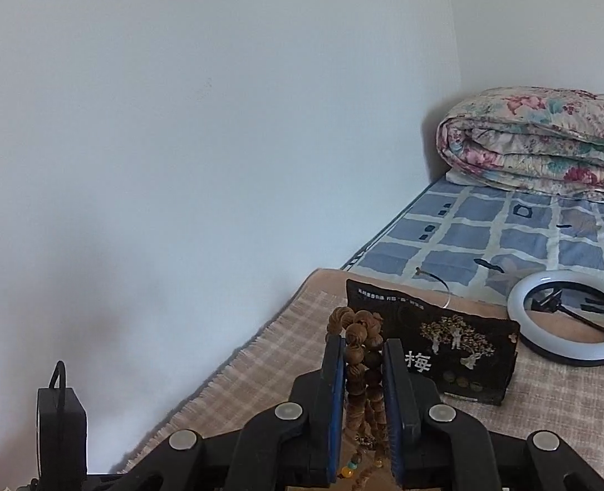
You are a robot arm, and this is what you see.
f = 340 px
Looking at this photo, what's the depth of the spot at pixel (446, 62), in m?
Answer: The depth is 1.144 m.
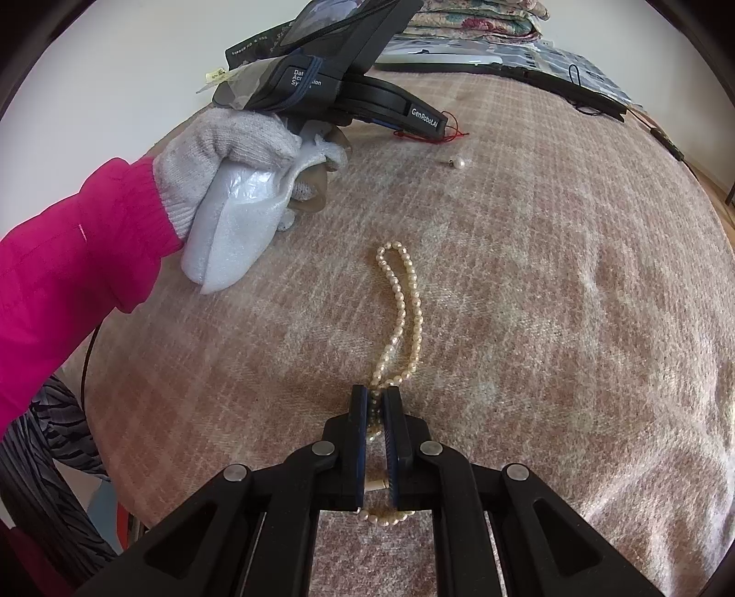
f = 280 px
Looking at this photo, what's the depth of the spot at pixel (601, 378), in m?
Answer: The depth is 0.099 m.
